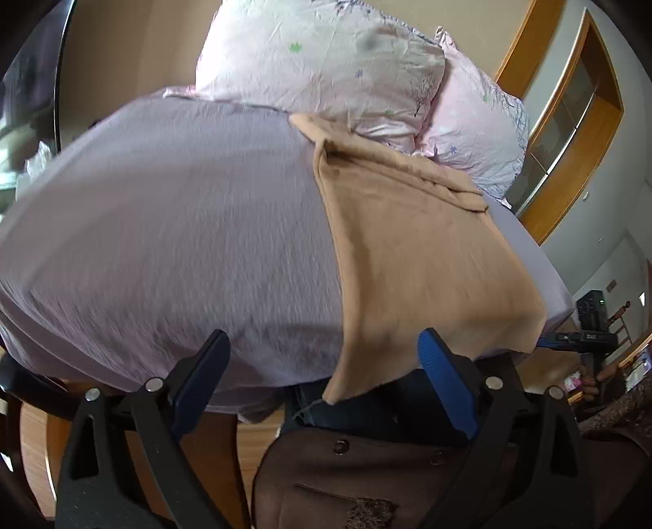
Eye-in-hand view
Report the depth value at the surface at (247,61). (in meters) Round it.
0.33
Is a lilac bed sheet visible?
Yes
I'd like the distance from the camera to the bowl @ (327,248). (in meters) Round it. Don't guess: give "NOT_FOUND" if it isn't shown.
NOT_FOUND
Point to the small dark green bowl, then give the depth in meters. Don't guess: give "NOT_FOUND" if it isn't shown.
NOT_FOUND
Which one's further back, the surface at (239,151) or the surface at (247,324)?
surface at (239,151)
